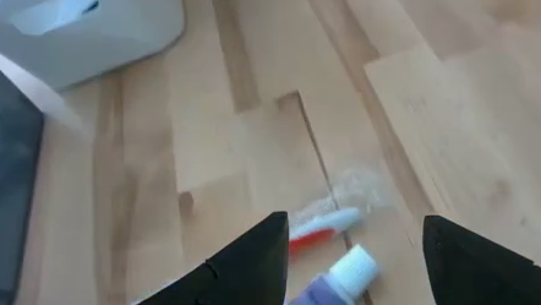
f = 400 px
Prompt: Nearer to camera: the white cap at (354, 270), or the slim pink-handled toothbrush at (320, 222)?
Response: The white cap is nearer.

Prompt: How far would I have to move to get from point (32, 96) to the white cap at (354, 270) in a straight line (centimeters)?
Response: They're about 30.5 centimeters apart.

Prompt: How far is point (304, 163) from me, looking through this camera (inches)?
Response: Point (304, 163) sits about 8.7 inches away.

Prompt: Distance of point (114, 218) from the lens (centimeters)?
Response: Approximately 24.7 centimeters.

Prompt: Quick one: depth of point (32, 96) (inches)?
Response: I'd estimate 13.6 inches.

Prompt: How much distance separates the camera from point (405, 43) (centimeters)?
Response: That's 24.5 centimeters.

